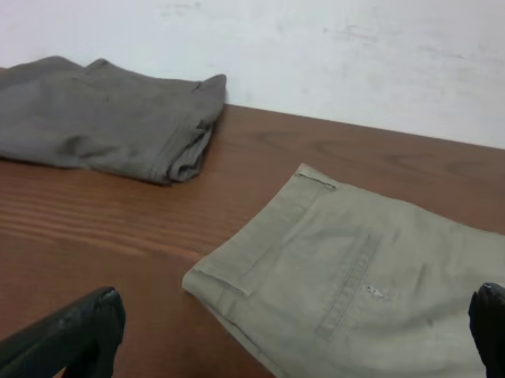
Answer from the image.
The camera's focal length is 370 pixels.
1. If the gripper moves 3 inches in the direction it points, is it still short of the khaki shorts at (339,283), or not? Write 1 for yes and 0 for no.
1
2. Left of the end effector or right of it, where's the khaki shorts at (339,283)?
right
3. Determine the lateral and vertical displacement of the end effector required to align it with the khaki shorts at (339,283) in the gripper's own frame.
1.4 inches right, 6.0 inches down
